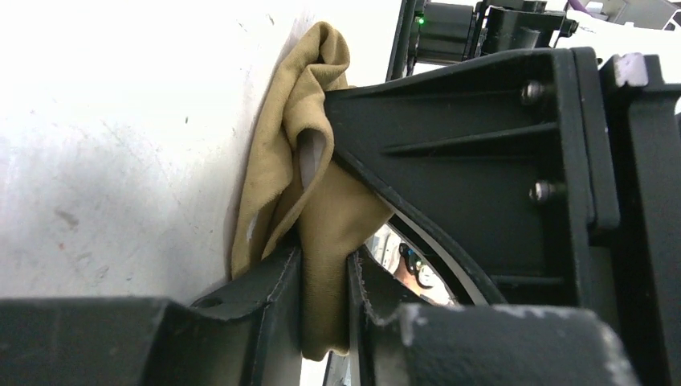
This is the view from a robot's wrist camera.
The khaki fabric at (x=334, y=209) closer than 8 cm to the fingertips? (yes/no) yes
